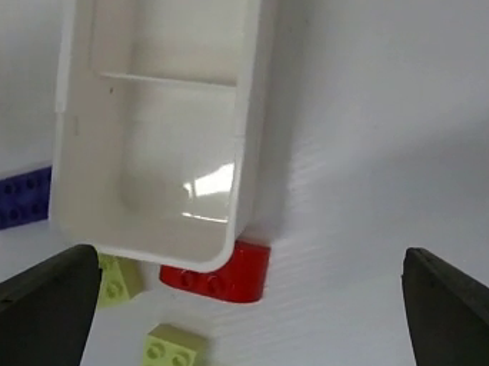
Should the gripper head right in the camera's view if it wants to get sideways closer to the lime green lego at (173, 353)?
no

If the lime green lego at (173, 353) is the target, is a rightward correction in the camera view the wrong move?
yes

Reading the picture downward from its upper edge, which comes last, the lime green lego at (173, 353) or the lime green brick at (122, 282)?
the lime green lego

